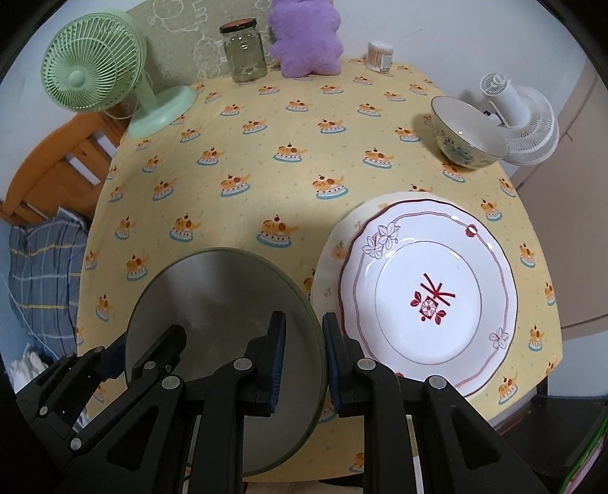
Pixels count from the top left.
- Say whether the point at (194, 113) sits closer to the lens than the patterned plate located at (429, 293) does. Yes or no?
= No.
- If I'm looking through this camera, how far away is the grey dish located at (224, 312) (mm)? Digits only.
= 144
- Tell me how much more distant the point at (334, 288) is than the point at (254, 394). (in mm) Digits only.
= 112
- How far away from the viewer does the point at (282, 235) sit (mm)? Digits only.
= 241
